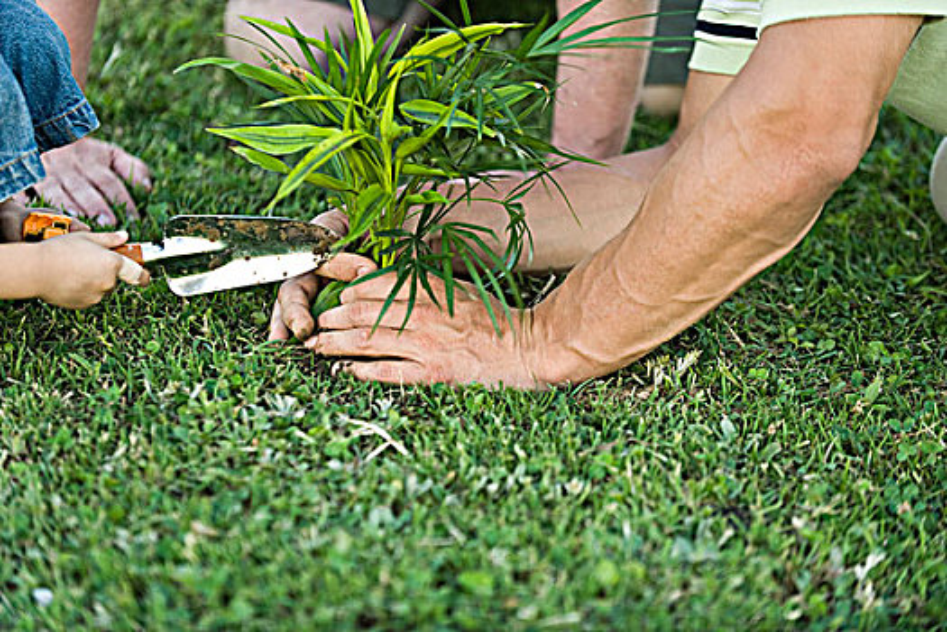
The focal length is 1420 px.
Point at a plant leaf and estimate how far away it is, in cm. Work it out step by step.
Position in the image: (276, 136)
Edge pixels: (208, 130), (338, 132)
Size in pixels = √((338 - 208)² + (132 - 130)²) = 130 px
True size ≈ 11.1 cm
Depth = focal length × true size / size in pixels = 1420 × 11.1 / 130 = 121.2 cm
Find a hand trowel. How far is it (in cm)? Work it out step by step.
Position in the image: (229, 250)
Edge pixels: (42, 235), (330, 250)
Size in pixels = √((330 - 42)² + (250 - 235)²) = 288 px
True size ≈ 27.1 cm
Depth = focal length × true size / size in pixels = 1420 × 27.1 / 288 = 133.6 cm
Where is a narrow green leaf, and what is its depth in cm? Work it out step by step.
Position in the image: (448, 44)
Edge pixels: (388, 71), (524, 24)
Size in pixels = √((524 - 388)² + (71 - 24)²) = 144 px
True size ≈ 12.5 cm
Depth = focal length × true size / size in pixels = 1420 × 12.5 / 144 = 123.3 cm
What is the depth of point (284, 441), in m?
1.18
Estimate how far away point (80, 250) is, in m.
1.25
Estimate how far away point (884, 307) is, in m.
1.50
